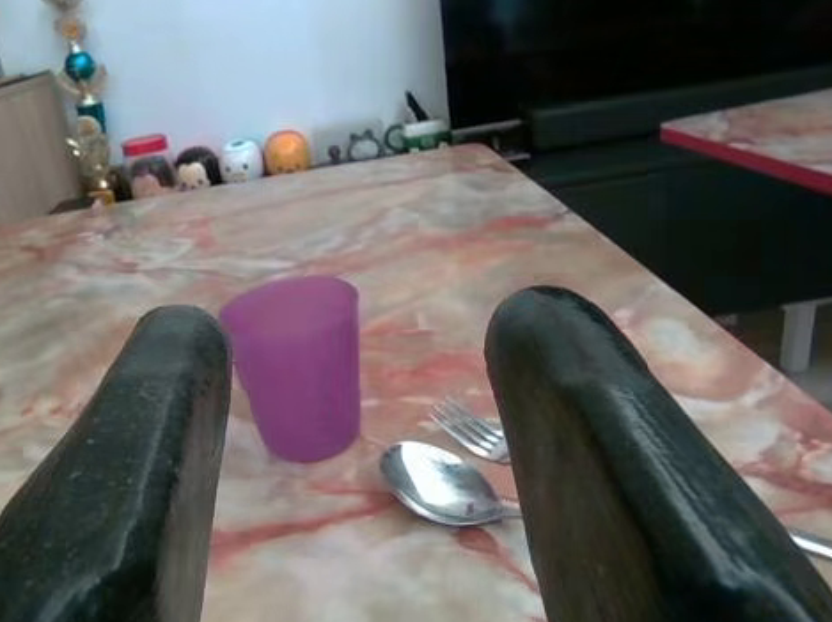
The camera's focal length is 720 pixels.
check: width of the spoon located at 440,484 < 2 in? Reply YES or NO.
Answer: YES
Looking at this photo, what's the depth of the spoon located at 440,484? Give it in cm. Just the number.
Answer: 32.0
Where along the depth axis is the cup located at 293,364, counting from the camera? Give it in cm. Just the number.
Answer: 34.6
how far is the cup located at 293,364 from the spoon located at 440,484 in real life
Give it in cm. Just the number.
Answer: 8.8
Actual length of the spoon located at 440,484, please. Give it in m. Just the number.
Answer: 0.060
